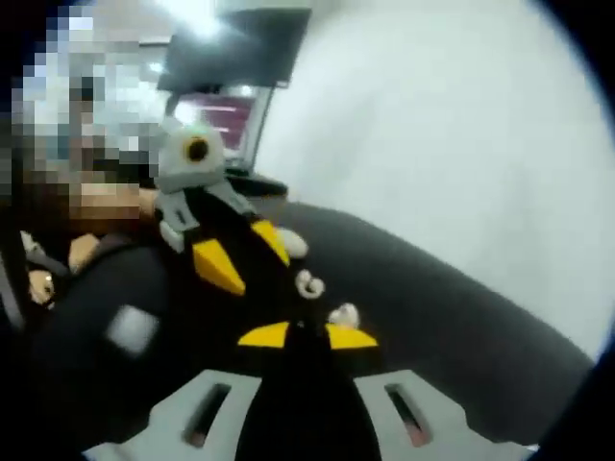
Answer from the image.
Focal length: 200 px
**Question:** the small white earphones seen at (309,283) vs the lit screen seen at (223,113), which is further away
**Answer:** lit screen

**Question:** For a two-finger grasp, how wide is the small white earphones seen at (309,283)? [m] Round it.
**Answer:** 0.03

